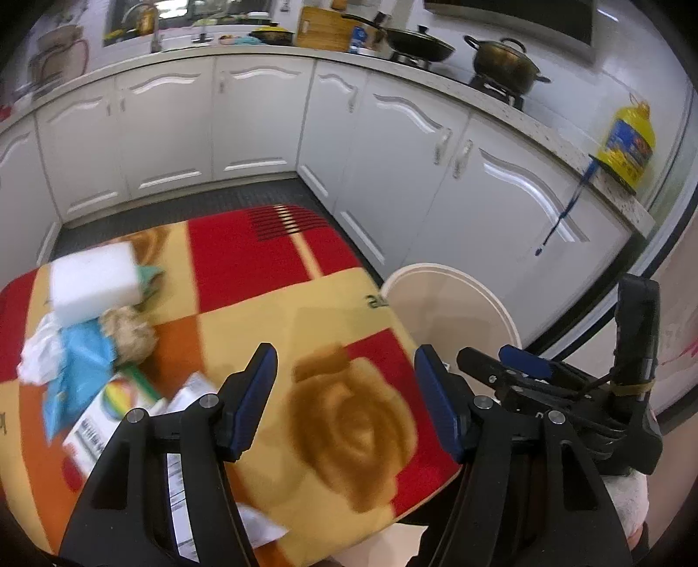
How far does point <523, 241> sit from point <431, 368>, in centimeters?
53.4 cm
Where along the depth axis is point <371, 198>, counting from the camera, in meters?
0.907 m
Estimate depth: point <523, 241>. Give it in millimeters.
481 mm
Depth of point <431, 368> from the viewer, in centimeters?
9.8 cm
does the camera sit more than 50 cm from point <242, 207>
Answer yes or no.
yes
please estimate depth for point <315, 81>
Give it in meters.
0.991 m
